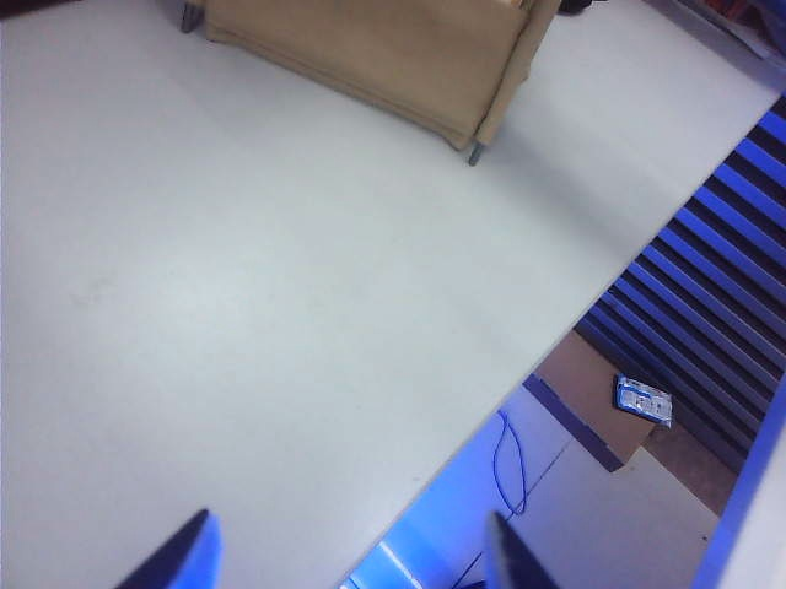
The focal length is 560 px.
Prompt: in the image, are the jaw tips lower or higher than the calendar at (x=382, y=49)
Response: lower

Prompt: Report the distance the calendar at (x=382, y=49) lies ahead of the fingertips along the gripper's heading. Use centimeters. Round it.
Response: 27

